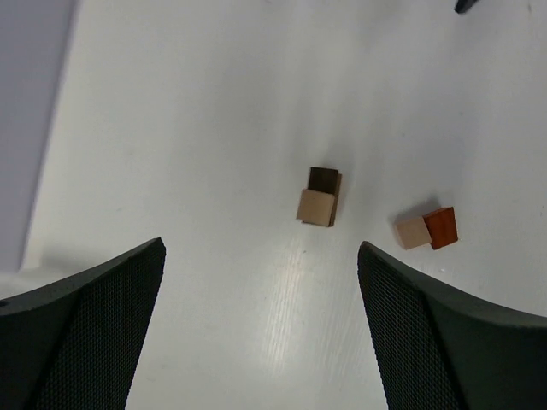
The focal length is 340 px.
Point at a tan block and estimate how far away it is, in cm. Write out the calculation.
Position in the image: (412, 232)
Edge pixels: (396, 237), (427, 228)
Size in the image = √((427 - 396)² + (237 - 228)²) = 32 px
Real size ≈ 3.4 cm
Distance = focal length × real size / size in the image = 340 × 3.4 / 32 = 36.1 cm
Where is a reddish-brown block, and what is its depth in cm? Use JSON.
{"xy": [442, 227], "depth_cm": 36.8}
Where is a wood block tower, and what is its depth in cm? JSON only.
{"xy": [319, 197], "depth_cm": 32.5}
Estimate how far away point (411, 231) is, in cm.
37.5
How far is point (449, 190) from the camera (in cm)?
39.4
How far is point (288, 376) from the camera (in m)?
0.42
